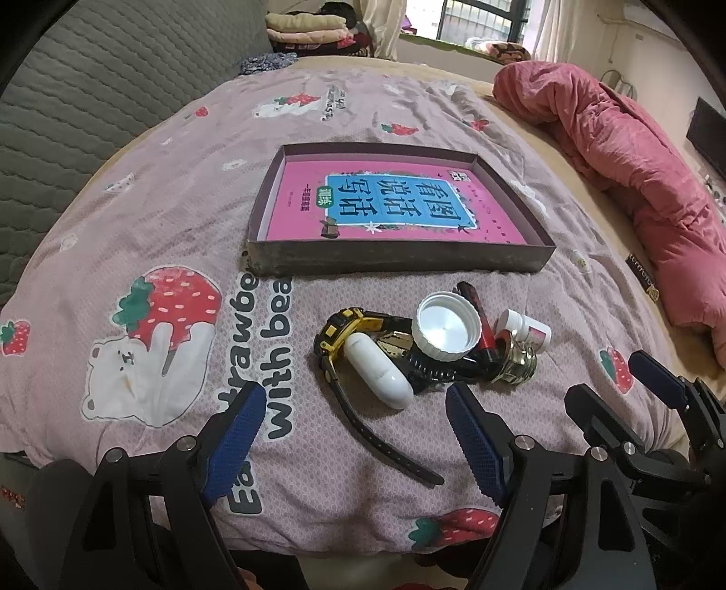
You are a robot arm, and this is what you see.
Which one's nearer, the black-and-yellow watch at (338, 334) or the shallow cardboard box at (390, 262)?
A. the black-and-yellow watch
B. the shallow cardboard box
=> A. the black-and-yellow watch
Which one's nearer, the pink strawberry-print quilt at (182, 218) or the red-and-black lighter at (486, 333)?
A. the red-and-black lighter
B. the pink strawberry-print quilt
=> A. the red-and-black lighter
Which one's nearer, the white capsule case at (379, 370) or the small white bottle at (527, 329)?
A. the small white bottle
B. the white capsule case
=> B. the white capsule case
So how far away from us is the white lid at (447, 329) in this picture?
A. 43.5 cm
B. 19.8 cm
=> B. 19.8 cm
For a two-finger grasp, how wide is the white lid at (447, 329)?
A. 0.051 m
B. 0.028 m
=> A. 0.051 m
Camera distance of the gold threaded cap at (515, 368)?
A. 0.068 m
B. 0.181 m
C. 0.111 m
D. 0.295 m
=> B. 0.181 m
